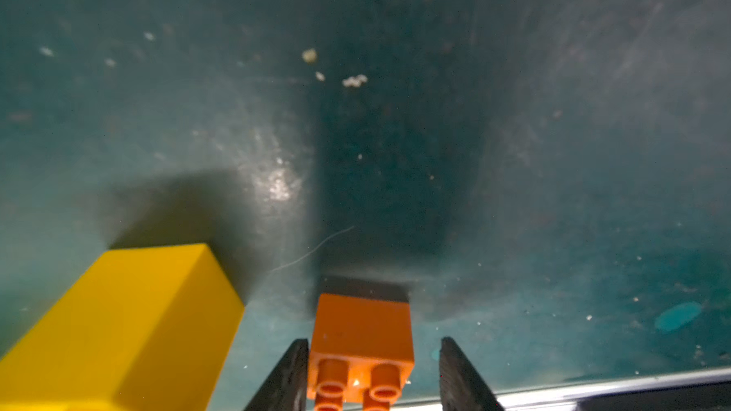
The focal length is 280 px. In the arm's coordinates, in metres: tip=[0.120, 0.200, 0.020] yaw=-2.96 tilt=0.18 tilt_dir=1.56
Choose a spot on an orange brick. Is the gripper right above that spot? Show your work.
Orange brick: at (360, 340)
Where the gripper would land: (365, 358)
Error right in the picture ≈ -0.002 m
Error up in the picture ≈ 0.018 m
Picture right, in the arm's axes = (cos(yaw), sin(yaw)) = (cos(-2.96), sin(-2.96)) = (-0.984, -0.181)
Picture up, in the arm's axes = (-sin(yaw), cos(yaw)) = (0.181, -0.984)
Move = error right × picture right + error up × picture up = -0.002 × (-0.984, -0.181) + 0.018 × (0.181, -0.984) = (0.005, -0.017) m
Goal = tip + move = (0.120, 0.200) + (0.005, -0.017) = (0.125, 0.183) m
Length of the move = √(0.005² + (-0.017)²) = 0.018 m
Lined up (within 0.02 m)? 0.018 < 0.02, so yes
